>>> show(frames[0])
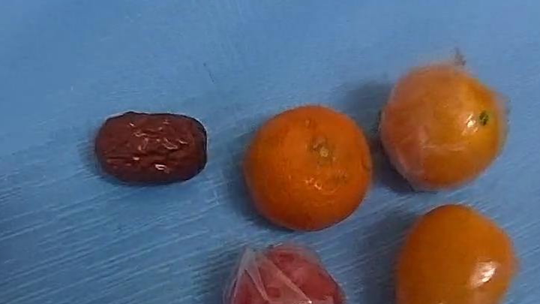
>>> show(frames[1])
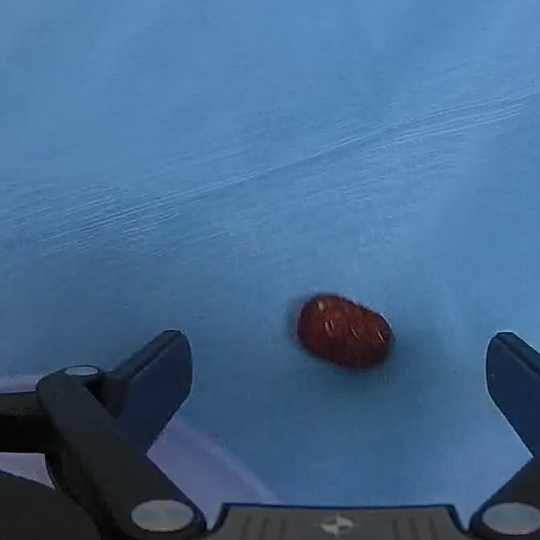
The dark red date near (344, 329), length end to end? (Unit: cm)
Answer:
3.3
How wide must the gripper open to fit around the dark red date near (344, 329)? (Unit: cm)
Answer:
2.2
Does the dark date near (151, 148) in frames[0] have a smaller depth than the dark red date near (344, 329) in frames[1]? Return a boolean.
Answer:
true
